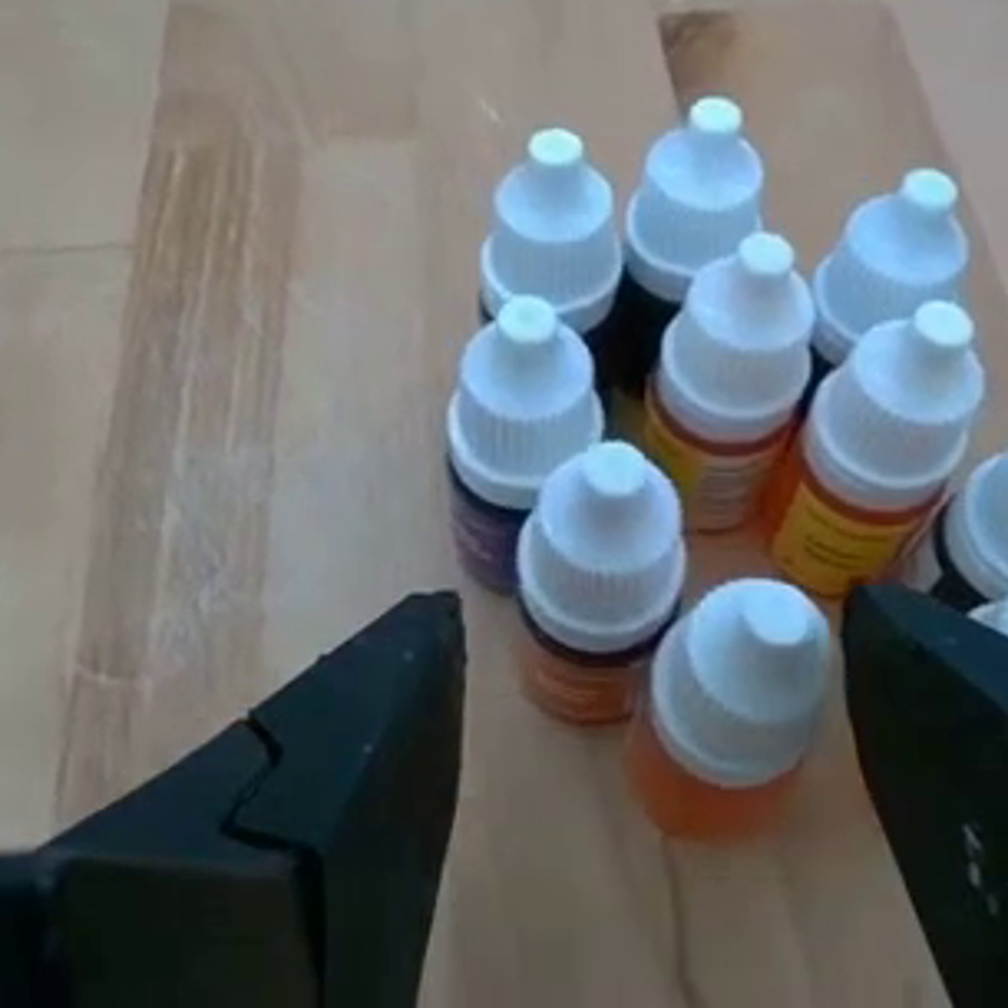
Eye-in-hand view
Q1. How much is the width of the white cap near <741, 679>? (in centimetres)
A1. Around 1.6 cm.

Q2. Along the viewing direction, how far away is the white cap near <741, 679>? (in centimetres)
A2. Around 9.5 cm.

